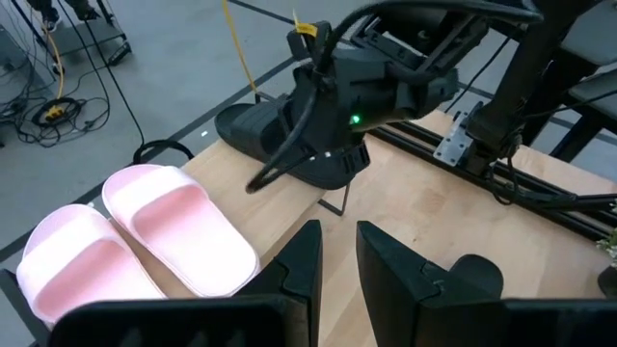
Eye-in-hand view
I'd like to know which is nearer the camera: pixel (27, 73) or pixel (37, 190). pixel (37, 190)
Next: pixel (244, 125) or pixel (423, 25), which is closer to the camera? pixel (423, 25)
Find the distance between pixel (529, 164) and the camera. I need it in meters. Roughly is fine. 0.68 meters
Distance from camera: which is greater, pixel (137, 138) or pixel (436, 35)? pixel (137, 138)
